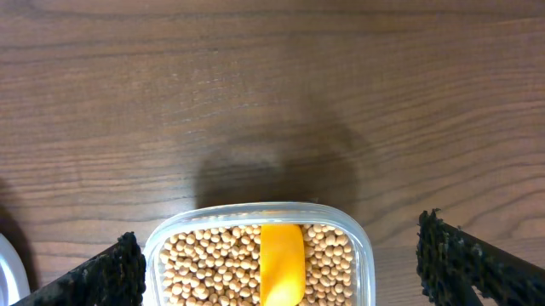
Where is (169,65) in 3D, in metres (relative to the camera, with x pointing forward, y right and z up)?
(0.235, -0.086, 0.074)

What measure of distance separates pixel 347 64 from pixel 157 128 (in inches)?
6.86

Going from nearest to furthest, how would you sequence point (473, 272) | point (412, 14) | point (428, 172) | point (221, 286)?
point (473, 272), point (221, 286), point (412, 14), point (428, 172)

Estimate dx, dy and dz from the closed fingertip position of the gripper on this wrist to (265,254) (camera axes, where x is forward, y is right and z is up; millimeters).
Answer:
(93, -3, -36)

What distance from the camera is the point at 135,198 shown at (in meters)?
0.255

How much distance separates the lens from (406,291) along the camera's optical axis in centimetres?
26.6

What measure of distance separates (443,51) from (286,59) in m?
0.131

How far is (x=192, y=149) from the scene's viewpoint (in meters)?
0.246

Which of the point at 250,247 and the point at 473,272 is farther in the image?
the point at 250,247

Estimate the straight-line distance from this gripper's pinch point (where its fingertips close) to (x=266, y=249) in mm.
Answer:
100

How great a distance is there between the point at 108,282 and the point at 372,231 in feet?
0.760

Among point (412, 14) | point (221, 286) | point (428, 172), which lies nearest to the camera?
point (221, 286)

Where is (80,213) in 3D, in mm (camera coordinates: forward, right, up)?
(259, -179, -59)

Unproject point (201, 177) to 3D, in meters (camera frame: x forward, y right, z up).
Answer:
(0.251, -0.062, -0.023)

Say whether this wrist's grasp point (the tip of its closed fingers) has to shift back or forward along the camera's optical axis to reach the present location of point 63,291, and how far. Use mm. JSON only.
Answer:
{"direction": "back", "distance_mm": 34}

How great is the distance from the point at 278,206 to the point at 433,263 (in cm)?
11.0

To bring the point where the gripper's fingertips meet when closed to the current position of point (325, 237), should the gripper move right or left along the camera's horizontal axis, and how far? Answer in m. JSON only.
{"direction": "right", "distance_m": 0.041}

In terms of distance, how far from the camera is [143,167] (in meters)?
0.250

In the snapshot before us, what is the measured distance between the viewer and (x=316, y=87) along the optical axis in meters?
0.236

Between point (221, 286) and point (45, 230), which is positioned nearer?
point (221, 286)

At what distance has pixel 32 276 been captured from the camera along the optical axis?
27.1cm

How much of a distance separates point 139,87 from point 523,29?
324 mm

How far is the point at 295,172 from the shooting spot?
0.248m

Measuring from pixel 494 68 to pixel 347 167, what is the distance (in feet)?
0.483

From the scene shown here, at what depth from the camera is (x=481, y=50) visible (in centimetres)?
22.8

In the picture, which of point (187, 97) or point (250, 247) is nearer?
point (250, 247)

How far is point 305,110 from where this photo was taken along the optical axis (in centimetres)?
23.9
